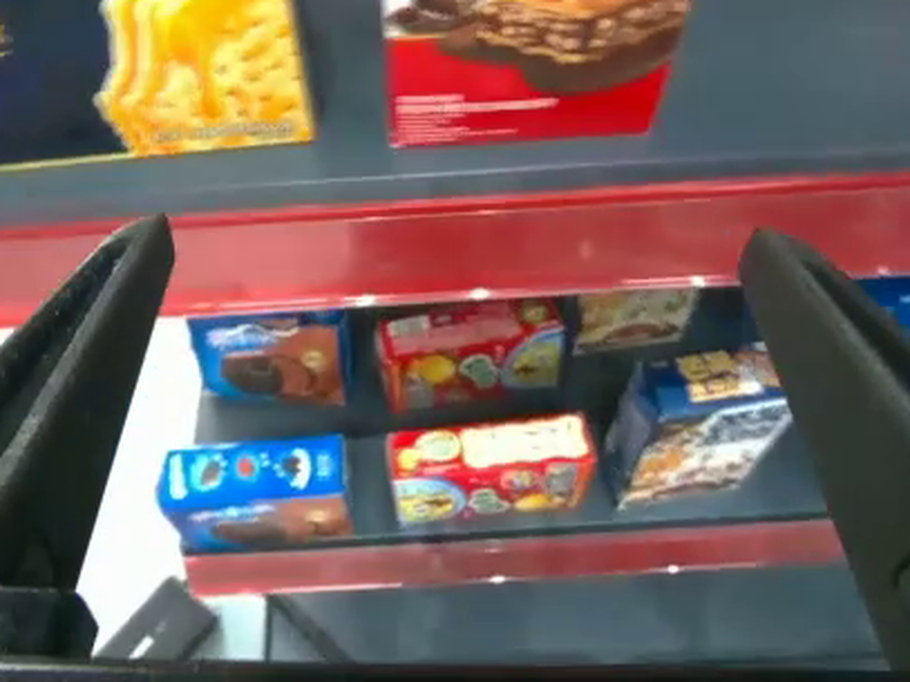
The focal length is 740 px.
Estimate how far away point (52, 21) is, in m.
0.227
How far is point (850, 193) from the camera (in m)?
0.264
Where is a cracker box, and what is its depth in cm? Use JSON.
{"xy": [36, 19], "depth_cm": 22.6}
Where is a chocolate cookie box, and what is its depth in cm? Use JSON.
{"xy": [256, 493], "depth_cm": 52.5}
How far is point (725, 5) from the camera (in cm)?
32.1
